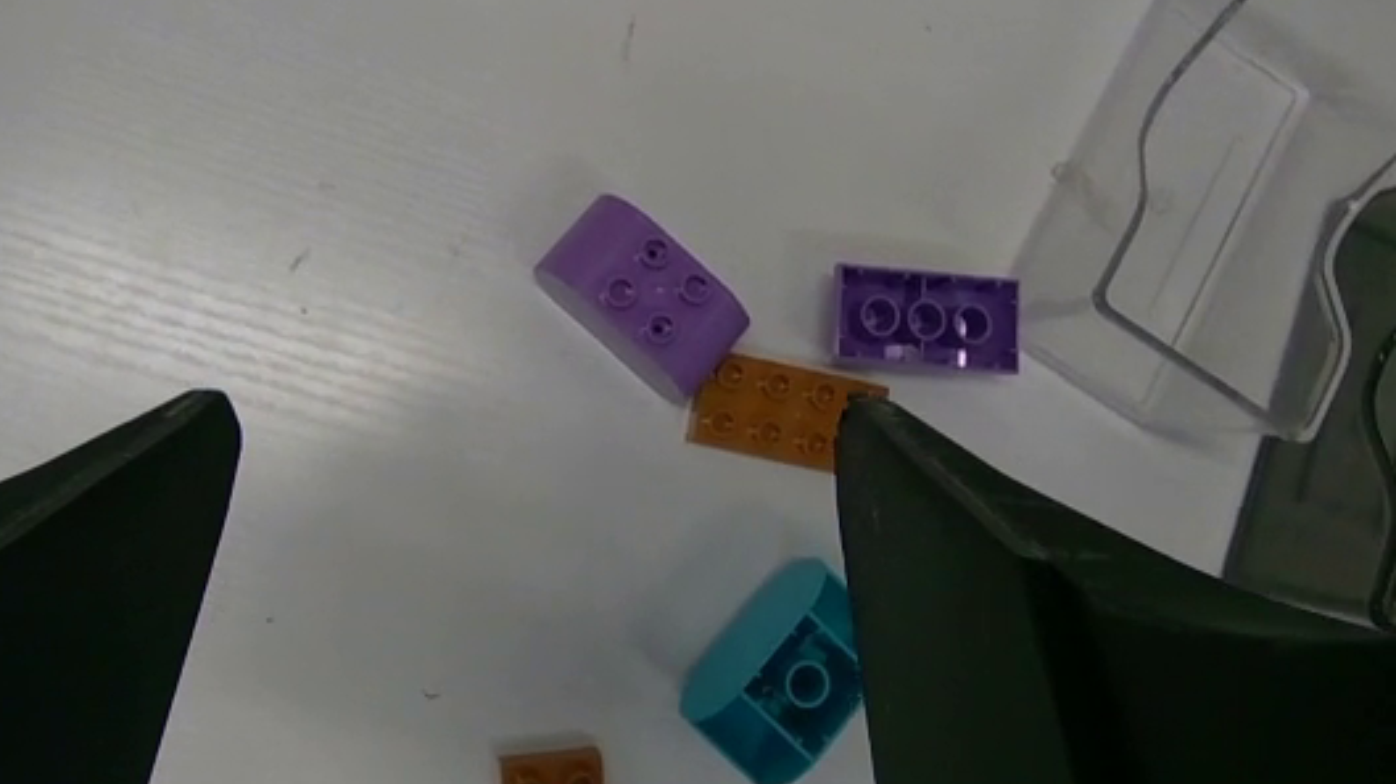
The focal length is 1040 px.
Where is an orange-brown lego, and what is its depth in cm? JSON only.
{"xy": [758, 407], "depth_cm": 33.5}
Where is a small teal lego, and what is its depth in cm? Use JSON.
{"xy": [771, 690], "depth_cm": 29.7}
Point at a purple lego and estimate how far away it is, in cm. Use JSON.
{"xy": [618, 275], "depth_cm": 30.0}
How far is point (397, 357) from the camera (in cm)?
33.0
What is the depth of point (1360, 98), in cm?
39.1
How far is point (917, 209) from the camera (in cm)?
36.1
